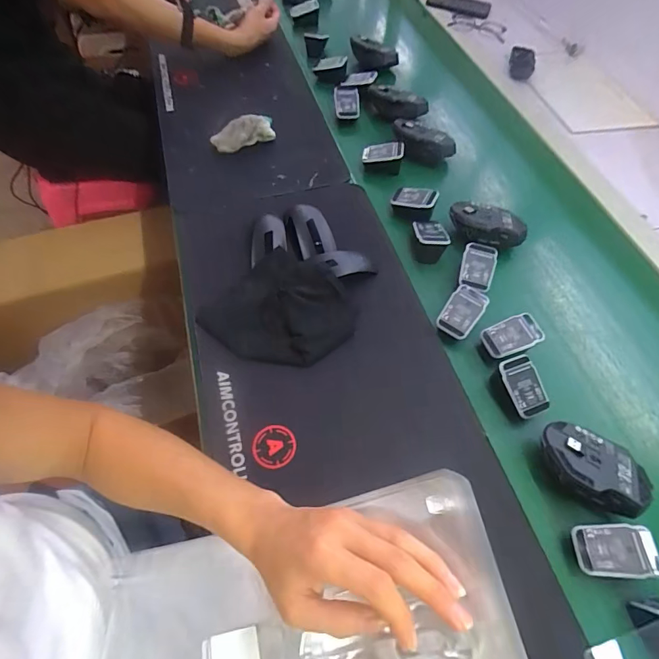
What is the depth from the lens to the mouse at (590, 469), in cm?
44.8
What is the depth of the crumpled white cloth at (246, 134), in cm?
75.4
